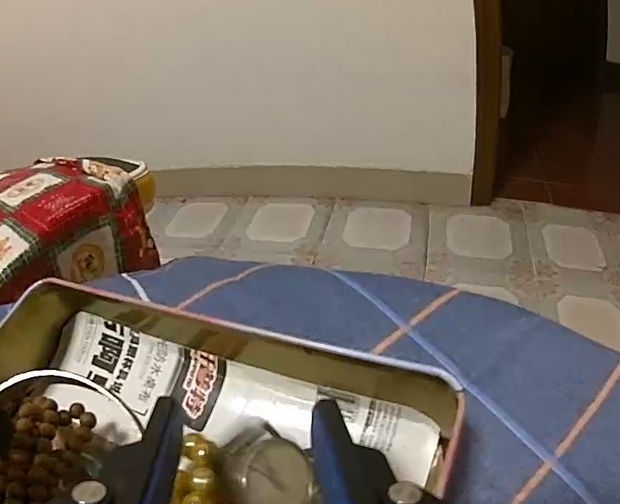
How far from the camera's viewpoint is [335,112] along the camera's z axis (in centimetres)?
122.8

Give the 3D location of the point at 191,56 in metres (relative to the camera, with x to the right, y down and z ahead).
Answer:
(-0.328, -0.589, 1.186)

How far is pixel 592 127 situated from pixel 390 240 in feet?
4.341

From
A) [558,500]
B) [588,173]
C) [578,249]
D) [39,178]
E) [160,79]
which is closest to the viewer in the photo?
[558,500]

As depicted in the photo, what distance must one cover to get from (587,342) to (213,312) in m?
0.188

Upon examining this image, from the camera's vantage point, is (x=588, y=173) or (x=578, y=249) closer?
(x=578, y=249)

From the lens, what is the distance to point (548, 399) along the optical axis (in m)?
0.157

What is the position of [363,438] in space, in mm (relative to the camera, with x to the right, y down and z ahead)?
(22, 71, 159)

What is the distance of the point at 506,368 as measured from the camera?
17.4 centimetres

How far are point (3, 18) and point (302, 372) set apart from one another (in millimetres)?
1704

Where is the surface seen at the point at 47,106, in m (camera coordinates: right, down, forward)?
(-0.954, -0.581, 1.377)

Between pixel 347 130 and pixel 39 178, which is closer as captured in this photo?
pixel 39 178

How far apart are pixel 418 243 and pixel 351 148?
34.6cm

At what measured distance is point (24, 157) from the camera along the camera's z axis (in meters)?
1.569

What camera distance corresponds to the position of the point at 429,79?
109.7 centimetres

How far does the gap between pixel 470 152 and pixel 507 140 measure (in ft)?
1.723

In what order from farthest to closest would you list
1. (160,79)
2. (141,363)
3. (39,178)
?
(160,79) > (39,178) > (141,363)

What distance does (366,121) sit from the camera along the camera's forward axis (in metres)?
1.229

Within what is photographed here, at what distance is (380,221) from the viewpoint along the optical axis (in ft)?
4.273

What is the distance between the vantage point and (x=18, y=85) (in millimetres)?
1329

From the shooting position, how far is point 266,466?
120 millimetres

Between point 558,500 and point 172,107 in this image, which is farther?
point 172,107

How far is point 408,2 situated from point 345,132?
439mm
